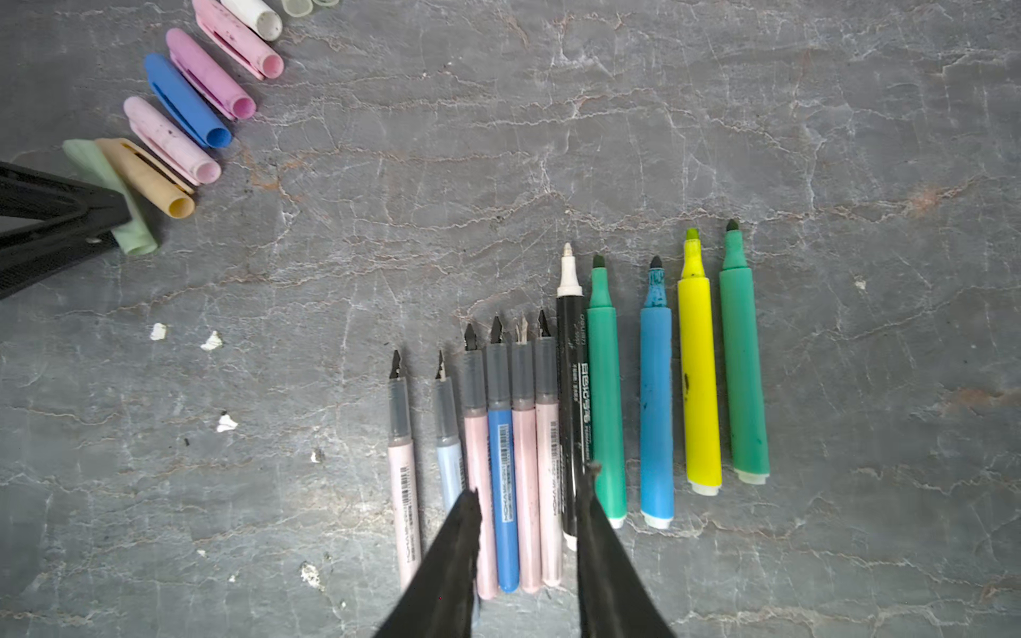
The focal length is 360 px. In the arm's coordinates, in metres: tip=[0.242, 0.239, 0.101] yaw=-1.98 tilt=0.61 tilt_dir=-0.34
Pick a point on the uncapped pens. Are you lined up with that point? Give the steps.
Uncapped pens: pixel (571, 386)
Going straight down, the gripper lands at: (527, 443)
Error right in the image ≈ 0.022 m
Error up in the image ≈ 0.026 m
Image right, in the arm's axes = (cos(yaw), sin(yaw)) = (cos(-1.98), sin(-1.98)) = (-0.398, -0.917)
Image up, in the arm's axes = (-sin(yaw), cos(yaw)) = (0.917, -0.398)
Move = error right × image right + error up × image up = 0.022 × (-0.398, -0.917) + 0.026 × (0.917, -0.398) = (0.015, -0.031) m
New position = tip + move = (0.242, 0.239) + (0.015, -0.031) = (0.257, 0.208) m
Length of the move = √(0.015² + (-0.031)²) = 0.034 m
Lined up (within 0.02 m)? 0.034 ≥ 0.02, so no
